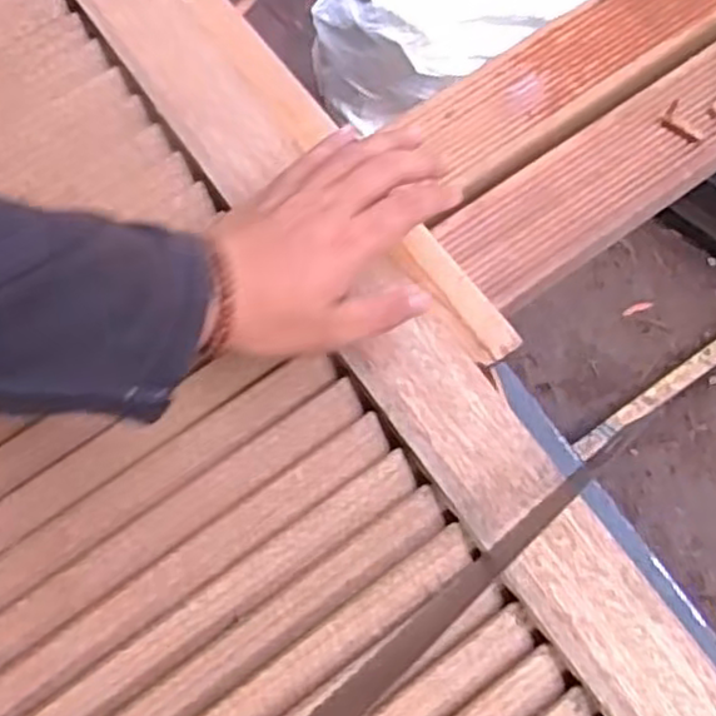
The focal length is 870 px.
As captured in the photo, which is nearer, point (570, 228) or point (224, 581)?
point (224, 581)

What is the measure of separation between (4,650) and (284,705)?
0.486 ft

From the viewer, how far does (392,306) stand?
0.45 meters

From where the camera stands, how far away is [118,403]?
1.208 feet

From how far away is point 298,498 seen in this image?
48.4 centimetres

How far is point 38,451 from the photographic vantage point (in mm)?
482

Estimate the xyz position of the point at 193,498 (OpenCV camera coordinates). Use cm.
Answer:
(-9.1, 7.7, 48.1)

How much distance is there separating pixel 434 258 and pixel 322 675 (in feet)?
0.81

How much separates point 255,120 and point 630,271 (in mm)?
1441

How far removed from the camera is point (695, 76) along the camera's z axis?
1.972ft

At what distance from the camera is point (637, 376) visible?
1690 mm

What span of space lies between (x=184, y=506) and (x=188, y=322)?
14.0 cm

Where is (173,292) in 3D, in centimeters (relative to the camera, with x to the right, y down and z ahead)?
(-8.0, -2.9, 37.3)

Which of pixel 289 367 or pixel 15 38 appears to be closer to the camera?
pixel 289 367

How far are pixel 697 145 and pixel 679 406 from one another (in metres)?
1.17

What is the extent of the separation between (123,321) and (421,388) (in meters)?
0.19

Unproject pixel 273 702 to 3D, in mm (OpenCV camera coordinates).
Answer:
(-44, 177, 455)

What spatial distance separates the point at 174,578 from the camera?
1.534 feet

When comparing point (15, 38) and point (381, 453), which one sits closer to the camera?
point (381, 453)

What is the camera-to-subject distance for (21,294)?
1.050 ft

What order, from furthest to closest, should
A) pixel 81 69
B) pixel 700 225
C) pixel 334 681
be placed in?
pixel 700 225 → pixel 81 69 → pixel 334 681

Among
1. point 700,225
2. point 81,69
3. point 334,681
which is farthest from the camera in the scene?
point 700,225

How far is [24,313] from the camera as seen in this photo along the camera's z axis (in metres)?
0.32
